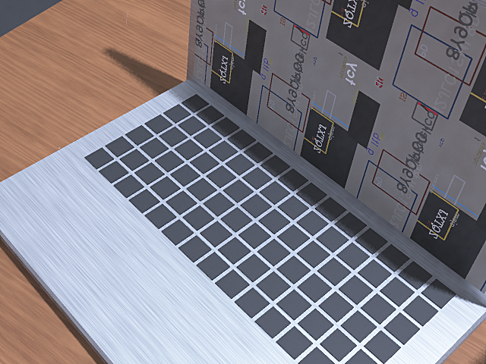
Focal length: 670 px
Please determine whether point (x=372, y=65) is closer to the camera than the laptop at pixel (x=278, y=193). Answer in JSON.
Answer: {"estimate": true}
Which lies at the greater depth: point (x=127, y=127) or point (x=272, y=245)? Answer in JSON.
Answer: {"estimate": "point (x=127, y=127)"}
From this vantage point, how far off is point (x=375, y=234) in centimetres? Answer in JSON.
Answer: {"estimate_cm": 46.6}
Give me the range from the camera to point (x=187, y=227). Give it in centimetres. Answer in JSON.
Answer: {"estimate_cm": 46.7}
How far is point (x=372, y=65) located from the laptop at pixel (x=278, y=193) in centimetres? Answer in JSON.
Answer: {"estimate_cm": 12.2}
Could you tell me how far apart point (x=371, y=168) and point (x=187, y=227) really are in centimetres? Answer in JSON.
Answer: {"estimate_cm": 13.3}
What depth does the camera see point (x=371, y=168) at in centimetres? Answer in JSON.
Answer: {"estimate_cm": 45.4}
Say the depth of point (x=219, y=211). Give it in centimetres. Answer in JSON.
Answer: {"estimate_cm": 47.7}
